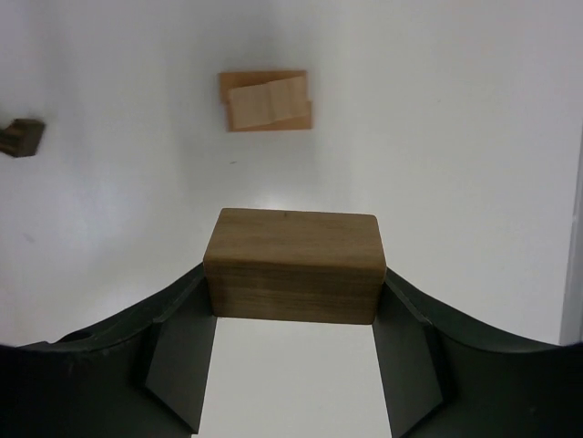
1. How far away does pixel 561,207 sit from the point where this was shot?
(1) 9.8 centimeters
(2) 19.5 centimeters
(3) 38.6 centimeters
3
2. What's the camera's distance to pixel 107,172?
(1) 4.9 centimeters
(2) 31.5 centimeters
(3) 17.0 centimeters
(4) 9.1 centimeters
2
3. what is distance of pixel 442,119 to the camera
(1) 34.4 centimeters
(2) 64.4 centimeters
1
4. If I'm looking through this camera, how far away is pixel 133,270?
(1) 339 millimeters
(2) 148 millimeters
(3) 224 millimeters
1
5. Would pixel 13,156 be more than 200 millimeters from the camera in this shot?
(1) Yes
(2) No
1
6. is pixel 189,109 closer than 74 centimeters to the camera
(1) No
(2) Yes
2
